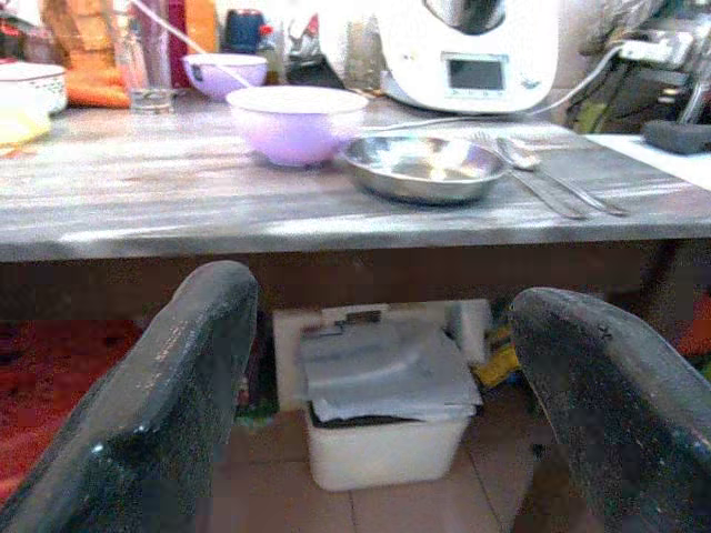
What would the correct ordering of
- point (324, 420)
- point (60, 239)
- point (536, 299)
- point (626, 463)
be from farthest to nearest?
point (324, 420), point (60, 239), point (536, 299), point (626, 463)

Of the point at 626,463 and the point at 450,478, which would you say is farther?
the point at 450,478

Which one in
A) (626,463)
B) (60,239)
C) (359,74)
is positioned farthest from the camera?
(359,74)

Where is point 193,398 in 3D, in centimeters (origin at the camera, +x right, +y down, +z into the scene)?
(-2.4, 2.0, 6.6)

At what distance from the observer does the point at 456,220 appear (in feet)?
1.231

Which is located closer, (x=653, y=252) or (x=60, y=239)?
(x=60, y=239)

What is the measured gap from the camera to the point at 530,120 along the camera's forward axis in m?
0.760

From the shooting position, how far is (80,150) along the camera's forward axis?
0.492 m

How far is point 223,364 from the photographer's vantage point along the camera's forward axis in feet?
0.263

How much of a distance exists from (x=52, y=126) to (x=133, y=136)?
12.0 centimetres

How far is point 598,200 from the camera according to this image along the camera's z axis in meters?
0.433

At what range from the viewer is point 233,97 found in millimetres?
464

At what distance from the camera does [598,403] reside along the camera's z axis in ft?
0.241

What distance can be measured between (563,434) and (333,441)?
2.707ft

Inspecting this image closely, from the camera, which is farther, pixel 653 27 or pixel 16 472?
pixel 653 27

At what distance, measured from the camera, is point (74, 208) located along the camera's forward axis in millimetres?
359

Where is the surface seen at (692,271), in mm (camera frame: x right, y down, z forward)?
(348, 7, 466)

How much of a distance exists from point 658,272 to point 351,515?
72.7 cm

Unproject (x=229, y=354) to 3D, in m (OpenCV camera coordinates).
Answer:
(-0.024, 0.017, 0.083)

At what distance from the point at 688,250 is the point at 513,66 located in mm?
430

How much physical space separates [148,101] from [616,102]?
87.7 centimetres

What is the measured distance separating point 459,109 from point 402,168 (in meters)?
0.312

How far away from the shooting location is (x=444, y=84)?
71.4cm
